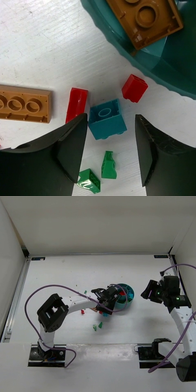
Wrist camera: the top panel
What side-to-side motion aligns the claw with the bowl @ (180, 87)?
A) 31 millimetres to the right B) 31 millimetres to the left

A)

